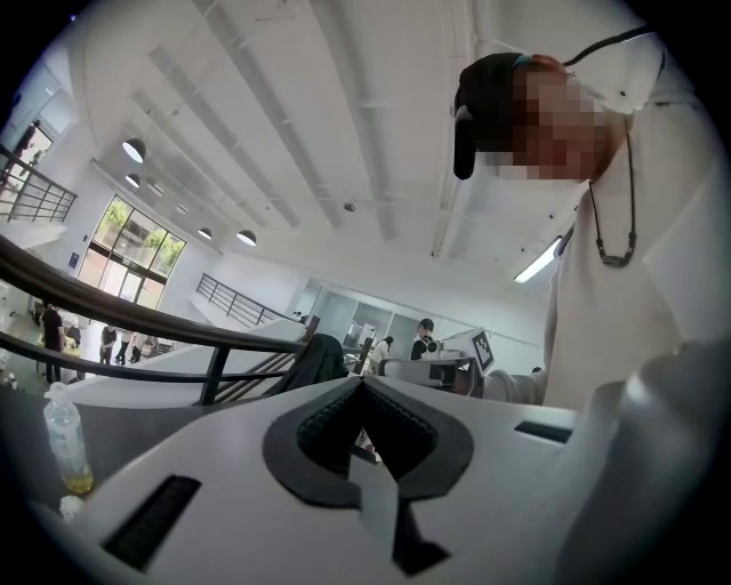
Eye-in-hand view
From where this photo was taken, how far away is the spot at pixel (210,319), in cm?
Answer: 421.5 centimetres
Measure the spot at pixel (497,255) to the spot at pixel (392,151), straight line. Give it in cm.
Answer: 254.5 centimetres
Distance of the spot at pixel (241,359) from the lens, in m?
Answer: 1.890 metres
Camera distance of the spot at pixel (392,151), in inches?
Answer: 78.2 inches
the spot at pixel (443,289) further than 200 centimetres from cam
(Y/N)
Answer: Y
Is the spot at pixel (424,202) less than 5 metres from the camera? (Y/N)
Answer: Y
